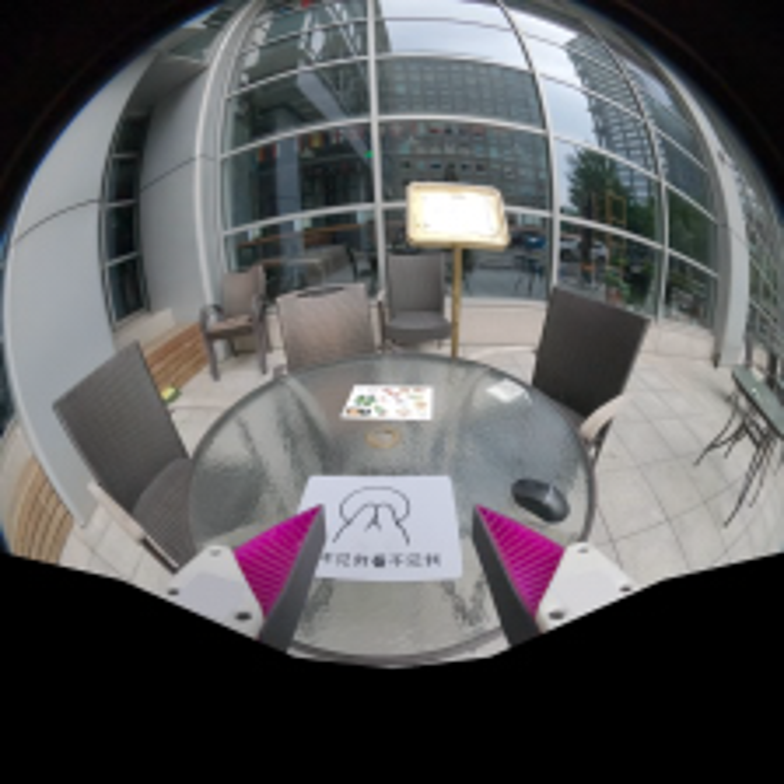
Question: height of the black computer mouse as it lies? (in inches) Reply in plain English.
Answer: The black computer mouse stands 1.5 inches high.

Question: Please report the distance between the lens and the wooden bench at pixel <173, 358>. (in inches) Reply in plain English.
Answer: Seen from the camera, the wooden bench at pixel <173, 358> lies at a depth of 98.6 inches.

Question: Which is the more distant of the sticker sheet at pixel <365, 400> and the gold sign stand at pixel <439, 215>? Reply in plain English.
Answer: Measured from the camera, the farther of the sticker sheet at pixel <365, 400> and the gold sign stand at pixel <439, 215> is the gold sign stand.

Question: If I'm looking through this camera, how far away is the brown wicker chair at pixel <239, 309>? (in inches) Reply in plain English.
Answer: The camera is separated from the brown wicker chair at pixel <239, 309> by 113.3 inches.

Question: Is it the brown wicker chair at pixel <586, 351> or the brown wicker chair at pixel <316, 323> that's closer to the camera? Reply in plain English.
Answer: Out of the brown wicker chair at pixel <586, 351> and the brown wicker chair at pixel <316, 323>, closest to the camera is the brown wicker chair at pixel <586, 351>.

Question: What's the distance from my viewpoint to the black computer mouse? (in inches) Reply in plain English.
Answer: Measured from the camera, the black computer mouse is 16.6 inches away.

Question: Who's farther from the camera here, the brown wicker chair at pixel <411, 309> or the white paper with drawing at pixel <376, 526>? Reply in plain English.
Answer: Measured from the camera, the farther of the brown wicker chair at pixel <411, 309> and the white paper with drawing at pixel <376, 526> is the brown wicker chair.

